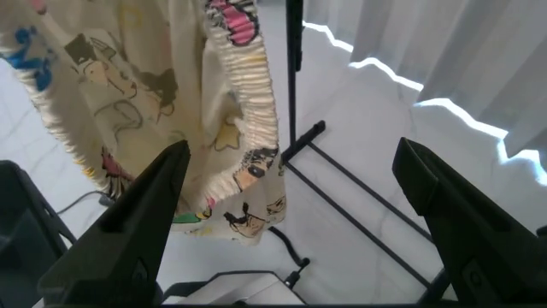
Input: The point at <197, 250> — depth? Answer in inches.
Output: Looks like 39.7 inches.
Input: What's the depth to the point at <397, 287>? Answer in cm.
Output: The point at <397, 287> sits about 91.5 centimeters away.
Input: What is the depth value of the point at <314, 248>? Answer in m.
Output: It's about 1.000 meters away.
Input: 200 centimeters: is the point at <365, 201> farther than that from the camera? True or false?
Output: False.
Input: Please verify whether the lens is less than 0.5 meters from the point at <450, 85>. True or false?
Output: False.
